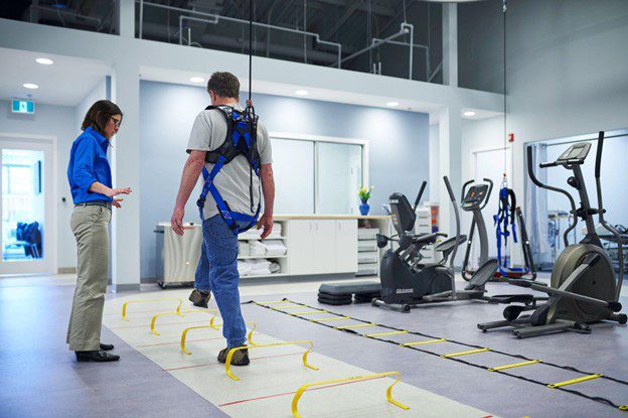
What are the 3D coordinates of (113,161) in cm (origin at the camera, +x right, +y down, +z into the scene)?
(-246, -58, 694)

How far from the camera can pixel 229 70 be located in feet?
24.5

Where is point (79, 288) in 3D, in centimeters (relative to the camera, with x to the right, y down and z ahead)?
(-133, 45, 321)

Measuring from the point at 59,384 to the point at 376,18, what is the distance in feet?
28.6

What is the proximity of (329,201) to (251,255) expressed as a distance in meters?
2.11

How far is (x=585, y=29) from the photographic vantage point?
29.2 ft

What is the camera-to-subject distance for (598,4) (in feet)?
28.5

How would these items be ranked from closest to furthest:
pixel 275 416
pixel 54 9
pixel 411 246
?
pixel 275 416, pixel 411 246, pixel 54 9

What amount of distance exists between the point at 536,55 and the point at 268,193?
8.04m

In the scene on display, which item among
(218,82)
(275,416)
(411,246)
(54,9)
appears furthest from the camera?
(54,9)

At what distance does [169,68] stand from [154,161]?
143cm

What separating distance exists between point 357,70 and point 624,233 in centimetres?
489

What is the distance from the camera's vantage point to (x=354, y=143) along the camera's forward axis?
960 centimetres

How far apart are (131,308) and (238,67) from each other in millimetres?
3621

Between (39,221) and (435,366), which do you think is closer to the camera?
(435,366)

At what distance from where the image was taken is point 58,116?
969cm

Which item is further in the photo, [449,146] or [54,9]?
[449,146]

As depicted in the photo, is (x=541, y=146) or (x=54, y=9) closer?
(x=54, y=9)

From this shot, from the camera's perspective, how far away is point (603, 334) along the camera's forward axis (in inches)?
166

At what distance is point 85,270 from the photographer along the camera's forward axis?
3191 millimetres

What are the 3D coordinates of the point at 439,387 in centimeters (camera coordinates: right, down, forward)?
(62, 88, 279)

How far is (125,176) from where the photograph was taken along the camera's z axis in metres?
6.86

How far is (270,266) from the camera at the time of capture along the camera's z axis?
8031 mm
